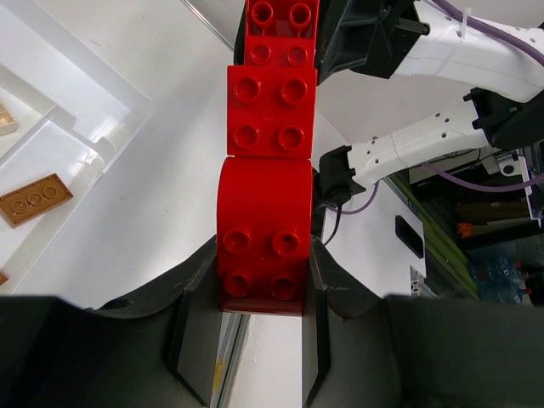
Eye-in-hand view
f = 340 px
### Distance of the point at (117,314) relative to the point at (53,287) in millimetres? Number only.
346

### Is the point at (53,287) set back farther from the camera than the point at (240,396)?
no

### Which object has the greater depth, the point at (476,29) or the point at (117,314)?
point at (476,29)

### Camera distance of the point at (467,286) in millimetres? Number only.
4016

